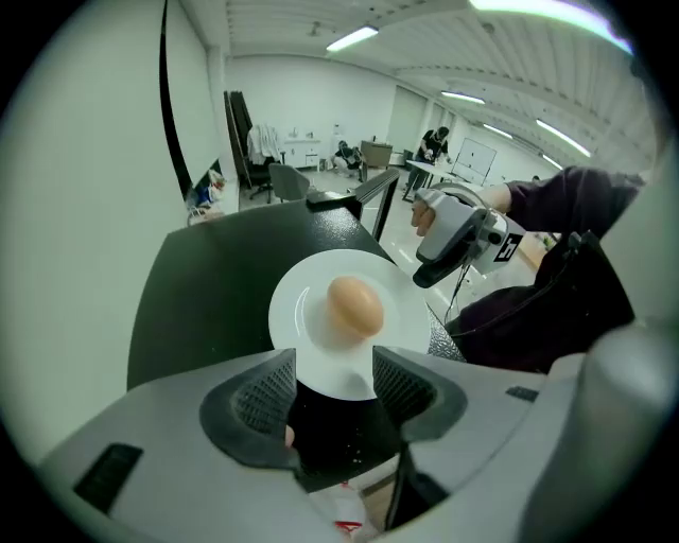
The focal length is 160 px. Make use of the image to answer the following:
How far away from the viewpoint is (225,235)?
222 millimetres

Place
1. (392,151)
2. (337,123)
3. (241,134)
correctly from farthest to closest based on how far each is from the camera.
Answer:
1. (392,151)
2. (337,123)
3. (241,134)

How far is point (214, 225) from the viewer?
238 millimetres

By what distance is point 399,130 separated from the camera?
12.581 ft

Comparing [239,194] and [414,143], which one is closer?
[239,194]

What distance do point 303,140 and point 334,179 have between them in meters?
1.158

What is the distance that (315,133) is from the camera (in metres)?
3.095

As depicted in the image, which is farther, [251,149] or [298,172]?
[251,149]

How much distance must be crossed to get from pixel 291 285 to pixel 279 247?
0.261ft

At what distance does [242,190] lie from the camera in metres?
2.695

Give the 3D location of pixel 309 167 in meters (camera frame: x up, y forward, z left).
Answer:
(2.594, 3.590, 0.733)

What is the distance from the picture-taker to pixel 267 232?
232mm

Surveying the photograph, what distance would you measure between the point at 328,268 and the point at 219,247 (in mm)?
171

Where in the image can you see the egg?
(355, 307)

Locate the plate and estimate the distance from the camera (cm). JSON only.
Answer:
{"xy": [298, 309], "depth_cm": 15.2}

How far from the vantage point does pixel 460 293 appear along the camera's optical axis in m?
1.601

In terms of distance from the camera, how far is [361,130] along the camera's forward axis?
11.391 ft

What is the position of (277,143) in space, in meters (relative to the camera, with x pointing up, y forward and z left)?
(2.132, 2.187, 1.027)

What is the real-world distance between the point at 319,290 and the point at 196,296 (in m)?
0.152
